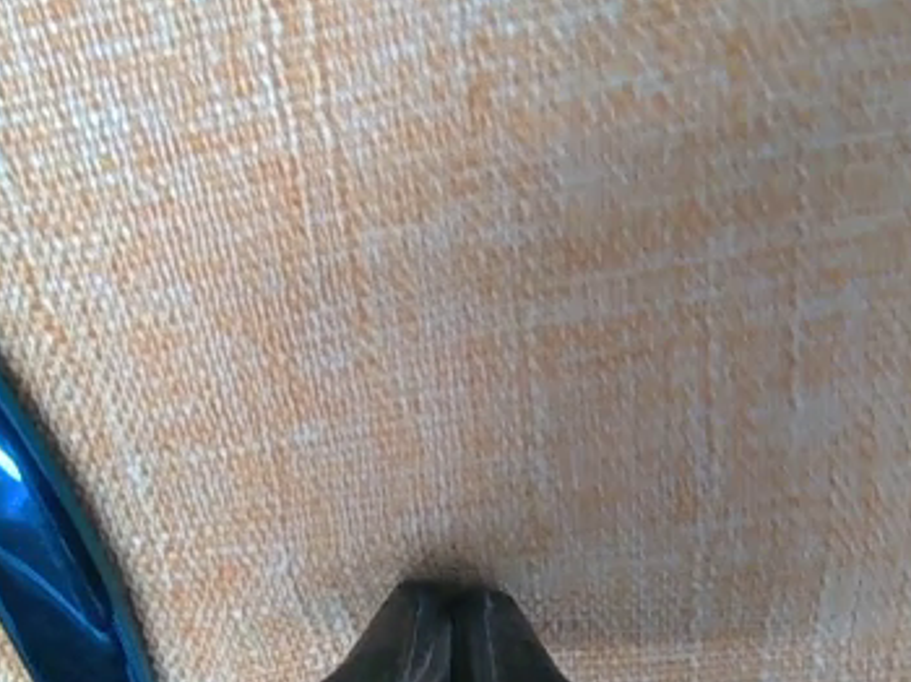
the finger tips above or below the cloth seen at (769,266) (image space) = below
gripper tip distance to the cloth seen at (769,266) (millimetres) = 64
